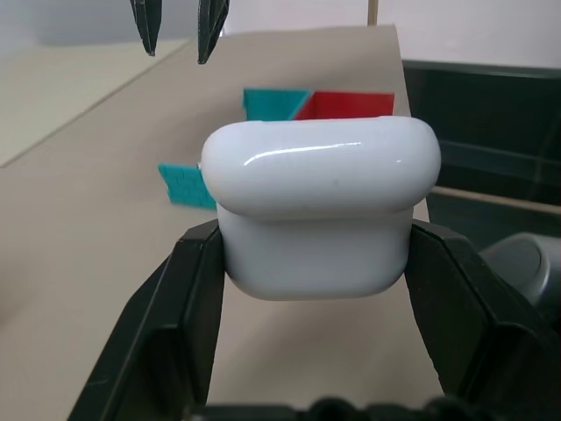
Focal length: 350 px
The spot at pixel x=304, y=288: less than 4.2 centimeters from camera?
No.

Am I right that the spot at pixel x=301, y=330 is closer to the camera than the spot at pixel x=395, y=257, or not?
No.

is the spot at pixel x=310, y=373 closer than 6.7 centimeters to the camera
No.

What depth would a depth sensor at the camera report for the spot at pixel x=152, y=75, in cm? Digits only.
50.4

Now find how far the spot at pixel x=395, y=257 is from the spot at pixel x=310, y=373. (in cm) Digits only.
7.1

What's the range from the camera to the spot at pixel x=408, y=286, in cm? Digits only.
9.0

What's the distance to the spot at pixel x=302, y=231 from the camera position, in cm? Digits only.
8.2

